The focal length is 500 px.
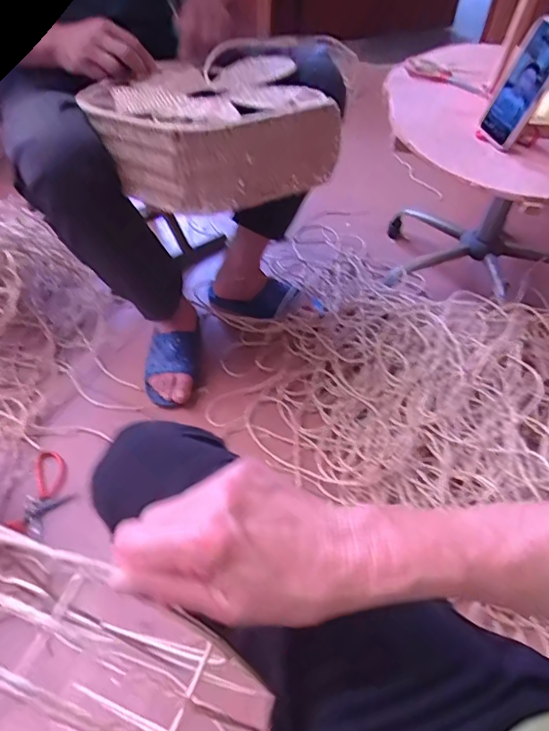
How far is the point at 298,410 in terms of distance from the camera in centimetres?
94.9

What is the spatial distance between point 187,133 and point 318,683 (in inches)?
22.95

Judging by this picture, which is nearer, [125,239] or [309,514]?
[309,514]

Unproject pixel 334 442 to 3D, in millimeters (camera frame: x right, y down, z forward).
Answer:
(106, 136, 887)

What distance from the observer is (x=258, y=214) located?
0.942 metres

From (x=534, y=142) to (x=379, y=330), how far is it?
1.316 ft

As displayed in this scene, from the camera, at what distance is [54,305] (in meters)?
1.082

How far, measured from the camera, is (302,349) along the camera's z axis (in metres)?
1.031

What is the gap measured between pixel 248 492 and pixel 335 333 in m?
0.800

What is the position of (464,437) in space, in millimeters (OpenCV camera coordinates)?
(308, 117, 816)

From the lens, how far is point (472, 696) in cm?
32.9

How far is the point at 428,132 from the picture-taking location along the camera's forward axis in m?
0.802

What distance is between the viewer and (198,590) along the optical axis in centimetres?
24.8

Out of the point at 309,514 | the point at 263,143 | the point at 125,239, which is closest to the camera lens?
the point at 309,514

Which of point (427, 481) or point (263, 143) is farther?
point (427, 481)

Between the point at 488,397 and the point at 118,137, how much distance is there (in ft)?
2.189

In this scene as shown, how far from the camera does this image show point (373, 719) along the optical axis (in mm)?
332

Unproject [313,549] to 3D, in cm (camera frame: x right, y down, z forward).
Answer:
(2.0, 9.2, 25.2)

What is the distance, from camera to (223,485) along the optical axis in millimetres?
260

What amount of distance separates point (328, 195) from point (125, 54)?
69.2 centimetres

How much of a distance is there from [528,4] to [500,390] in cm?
56.2

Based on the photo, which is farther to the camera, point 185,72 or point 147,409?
point 147,409

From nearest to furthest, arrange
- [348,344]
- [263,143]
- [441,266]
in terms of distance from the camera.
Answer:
[263,143] < [348,344] < [441,266]
